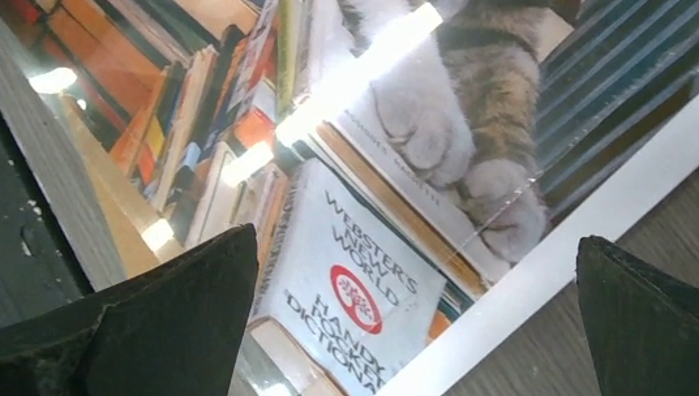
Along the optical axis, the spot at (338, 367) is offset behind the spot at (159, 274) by 11.0 cm.
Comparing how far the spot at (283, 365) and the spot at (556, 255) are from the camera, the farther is the spot at (283, 365).
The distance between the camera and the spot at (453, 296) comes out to 20.4 cm.
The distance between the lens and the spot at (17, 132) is 29.4 cm.
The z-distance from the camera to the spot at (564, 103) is 18.2 cm.
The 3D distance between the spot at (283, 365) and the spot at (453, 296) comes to 7.8 cm.
